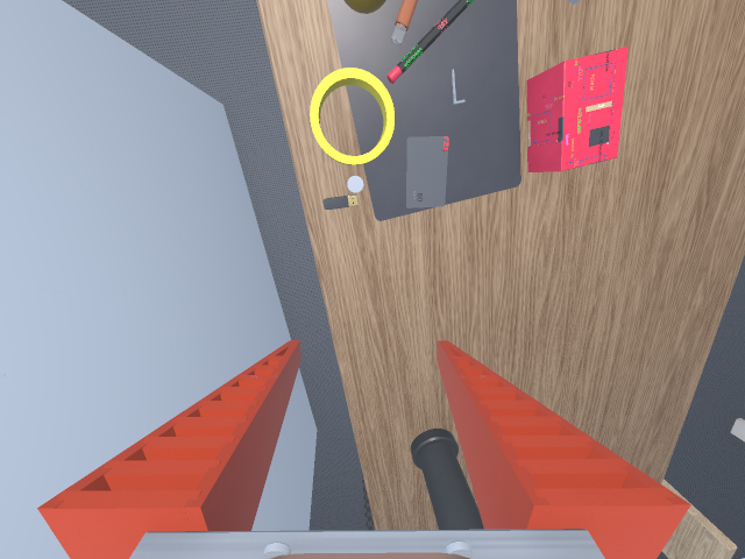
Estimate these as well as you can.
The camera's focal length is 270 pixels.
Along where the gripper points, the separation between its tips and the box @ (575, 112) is 23 cm.
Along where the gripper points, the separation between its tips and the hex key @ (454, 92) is 27 cm.
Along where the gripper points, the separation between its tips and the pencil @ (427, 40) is 26 cm.
